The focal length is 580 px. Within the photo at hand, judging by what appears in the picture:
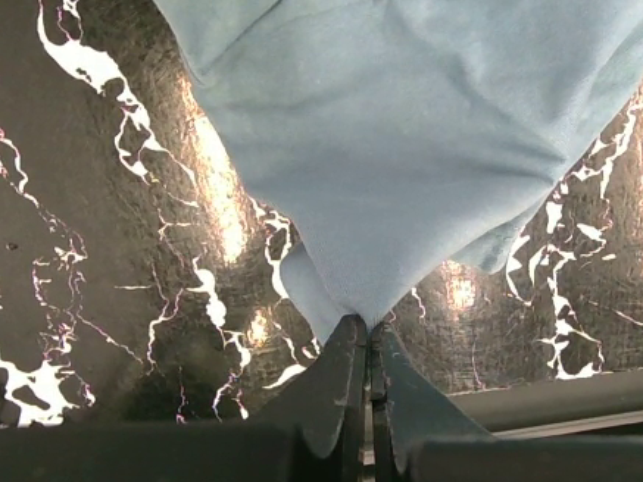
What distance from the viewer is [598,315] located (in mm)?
263

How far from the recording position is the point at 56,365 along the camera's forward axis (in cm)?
27.7

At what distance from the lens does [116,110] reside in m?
0.24

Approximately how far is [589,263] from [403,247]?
116mm

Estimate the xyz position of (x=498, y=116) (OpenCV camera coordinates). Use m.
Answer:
(0.067, -0.047, 0.212)

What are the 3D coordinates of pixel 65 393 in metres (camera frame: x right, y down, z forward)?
(-0.121, 0.072, 0.282)

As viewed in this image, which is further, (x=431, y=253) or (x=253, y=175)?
(x=253, y=175)

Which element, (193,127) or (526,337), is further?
(526,337)

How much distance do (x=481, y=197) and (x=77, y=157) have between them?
0.534 ft

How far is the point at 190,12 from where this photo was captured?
0.20 meters

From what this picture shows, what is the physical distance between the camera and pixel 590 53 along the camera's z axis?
0.20m

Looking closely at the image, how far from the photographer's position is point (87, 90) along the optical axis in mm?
234

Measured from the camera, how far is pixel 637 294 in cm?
25.9

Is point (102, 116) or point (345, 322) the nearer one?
point (345, 322)

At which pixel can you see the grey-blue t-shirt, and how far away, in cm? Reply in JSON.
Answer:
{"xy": [450, 121], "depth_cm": 21.8}

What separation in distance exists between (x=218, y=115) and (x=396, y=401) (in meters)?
0.17

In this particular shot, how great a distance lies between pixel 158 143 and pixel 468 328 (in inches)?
6.31

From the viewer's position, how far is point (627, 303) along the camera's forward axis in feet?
0.86
